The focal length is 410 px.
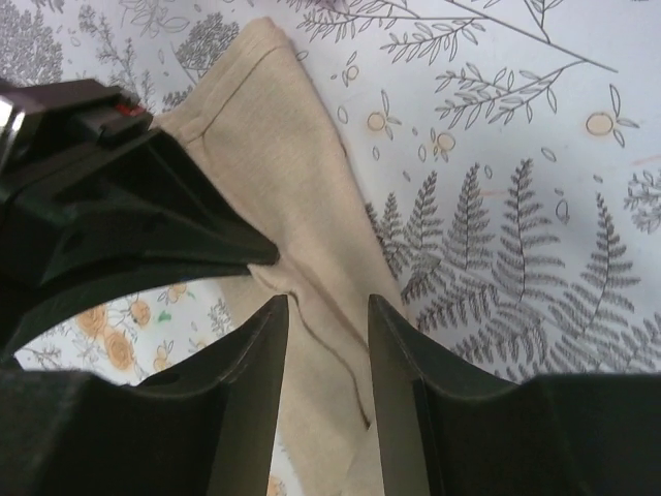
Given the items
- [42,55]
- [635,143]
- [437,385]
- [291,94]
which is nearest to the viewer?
[437,385]

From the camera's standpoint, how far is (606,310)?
6.00 inches

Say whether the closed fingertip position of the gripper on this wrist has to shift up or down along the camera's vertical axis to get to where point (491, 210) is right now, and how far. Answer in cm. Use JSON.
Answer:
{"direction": "up", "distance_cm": 3.7}

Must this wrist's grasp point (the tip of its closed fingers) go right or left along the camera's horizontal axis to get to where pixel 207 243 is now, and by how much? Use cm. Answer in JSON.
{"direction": "left", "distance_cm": 4.8}

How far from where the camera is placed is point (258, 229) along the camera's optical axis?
0.207m

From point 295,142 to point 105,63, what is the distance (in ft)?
0.537

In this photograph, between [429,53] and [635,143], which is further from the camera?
[429,53]

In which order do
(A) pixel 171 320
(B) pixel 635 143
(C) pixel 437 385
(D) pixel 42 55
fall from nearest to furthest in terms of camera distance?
(C) pixel 437 385
(B) pixel 635 143
(A) pixel 171 320
(D) pixel 42 55

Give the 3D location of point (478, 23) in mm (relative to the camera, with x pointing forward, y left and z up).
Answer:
(163, -60, 93)

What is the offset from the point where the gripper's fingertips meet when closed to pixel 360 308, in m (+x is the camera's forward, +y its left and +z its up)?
(0.047, -0.016, -0.008)

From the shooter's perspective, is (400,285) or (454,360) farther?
(400,285)

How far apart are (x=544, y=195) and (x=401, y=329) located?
94mm

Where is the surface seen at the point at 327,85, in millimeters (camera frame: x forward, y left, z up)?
(196, 1, 81)

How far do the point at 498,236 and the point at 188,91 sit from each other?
18.9 centimetres

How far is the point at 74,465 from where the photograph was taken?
3.3cm

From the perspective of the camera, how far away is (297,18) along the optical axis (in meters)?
0.200

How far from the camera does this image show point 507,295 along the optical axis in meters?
0.168

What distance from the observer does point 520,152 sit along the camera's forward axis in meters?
0.161

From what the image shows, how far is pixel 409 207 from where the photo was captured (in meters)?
0.183

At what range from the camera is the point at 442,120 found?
173mm

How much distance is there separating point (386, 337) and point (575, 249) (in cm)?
9.8

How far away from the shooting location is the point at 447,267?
0.584 ft

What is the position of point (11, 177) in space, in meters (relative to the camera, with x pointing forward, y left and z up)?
(0.097, 0.077, 0.018)

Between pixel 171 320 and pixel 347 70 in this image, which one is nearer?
pixel 347 70

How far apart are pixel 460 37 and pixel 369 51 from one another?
0.040m

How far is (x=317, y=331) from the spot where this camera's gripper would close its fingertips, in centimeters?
5.6

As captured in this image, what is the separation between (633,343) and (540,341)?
0.031m
